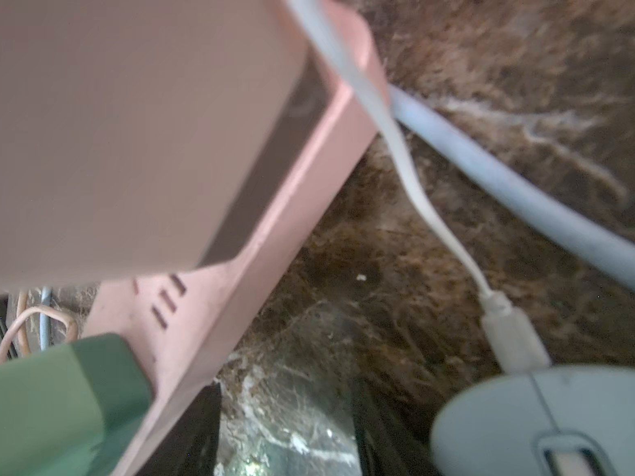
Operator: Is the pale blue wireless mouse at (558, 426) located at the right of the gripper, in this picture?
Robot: yes
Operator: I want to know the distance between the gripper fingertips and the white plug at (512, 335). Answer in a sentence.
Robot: The distance from the fingertips to the white plug at (512, 335) is 0.069 meters.
